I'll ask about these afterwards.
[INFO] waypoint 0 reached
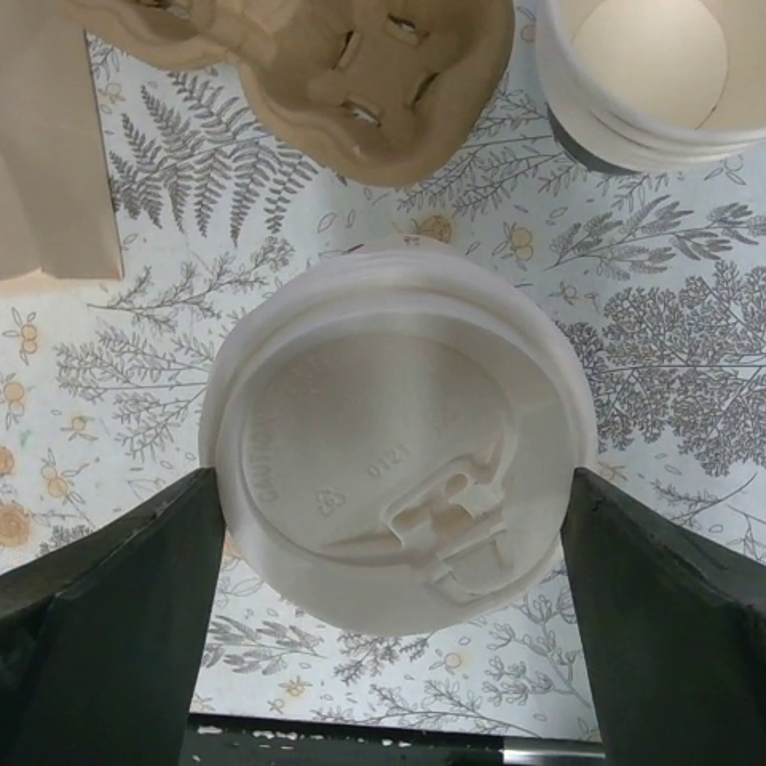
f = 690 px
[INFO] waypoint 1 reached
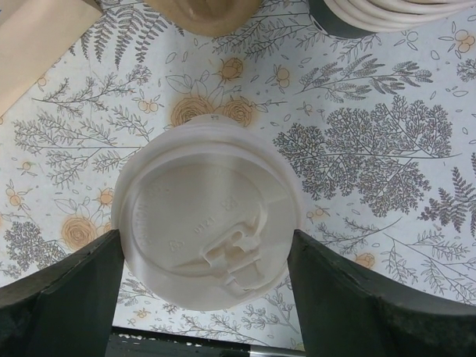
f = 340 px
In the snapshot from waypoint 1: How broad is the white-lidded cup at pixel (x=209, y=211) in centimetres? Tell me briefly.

The real width of the white-lidded cup at pixel (x=209, y=211) is roughly 8 centimeters.

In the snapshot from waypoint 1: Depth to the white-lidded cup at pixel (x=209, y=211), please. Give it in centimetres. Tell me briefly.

The white-lidded cup at pixel (x=209, y=211) lies at roughly 14 centimeters from the camera.

